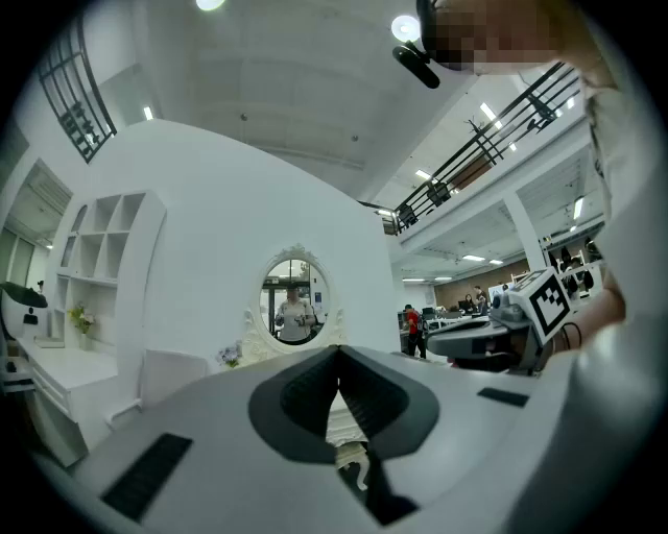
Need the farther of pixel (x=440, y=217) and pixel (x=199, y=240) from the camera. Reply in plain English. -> In terms of distance to the camera, between pixel (x=440, y=217) and pixel (x=199, y=240) the larger belongs to pixel (x=440, y=217).
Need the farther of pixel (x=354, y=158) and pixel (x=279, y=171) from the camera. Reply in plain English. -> In terms of distance to the camera, between pixel (x=354, y=158) and pixel (x=279, y=171) the larger belongs to pixel (x=354, y=158).
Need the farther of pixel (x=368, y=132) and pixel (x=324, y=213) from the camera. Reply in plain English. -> In terms of distance to the camera, between pixel (x=368, y=132) and pixel (x=324, y=213) the larger belongs to pixel (x=368, y=132).
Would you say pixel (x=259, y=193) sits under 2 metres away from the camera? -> Yes
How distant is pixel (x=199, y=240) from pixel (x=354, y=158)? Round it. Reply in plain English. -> distance from pixel (x=354, y=158) to pixel (x=199, y=240) is roughly 4.7 metres
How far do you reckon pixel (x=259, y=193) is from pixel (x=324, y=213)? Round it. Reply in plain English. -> Pixel (x=324, y=213) lies at a distance from pixel (x=259, y=193) of about 0.5 metres.
